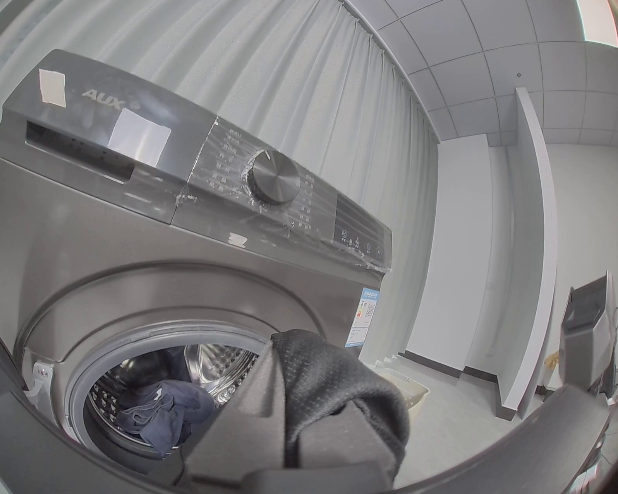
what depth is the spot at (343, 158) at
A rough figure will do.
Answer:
43 inches
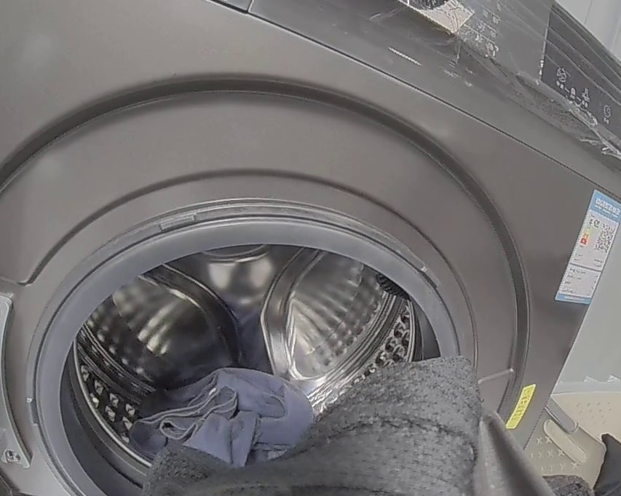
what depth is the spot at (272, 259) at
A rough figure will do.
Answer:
21 inches
